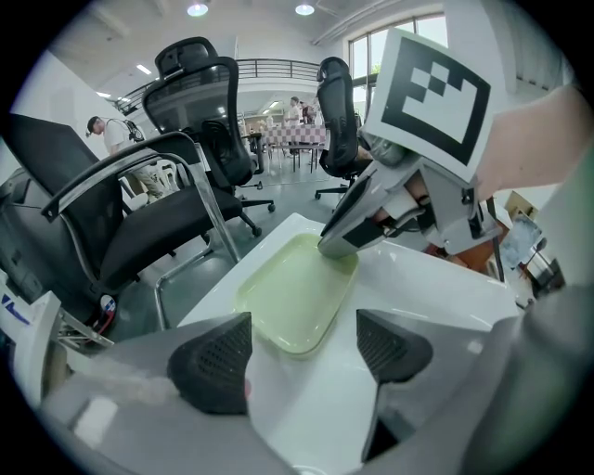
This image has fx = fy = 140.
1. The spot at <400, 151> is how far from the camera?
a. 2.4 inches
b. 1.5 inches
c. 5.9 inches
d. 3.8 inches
a
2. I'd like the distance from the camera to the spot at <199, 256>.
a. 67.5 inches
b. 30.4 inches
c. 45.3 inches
b
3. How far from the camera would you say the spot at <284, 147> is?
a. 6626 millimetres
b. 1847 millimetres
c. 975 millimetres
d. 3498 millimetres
b
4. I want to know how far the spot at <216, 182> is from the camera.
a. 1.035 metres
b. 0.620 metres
b
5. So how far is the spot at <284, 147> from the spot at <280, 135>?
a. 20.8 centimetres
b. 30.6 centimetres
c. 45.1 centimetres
a
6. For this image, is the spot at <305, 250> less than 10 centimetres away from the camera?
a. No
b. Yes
a
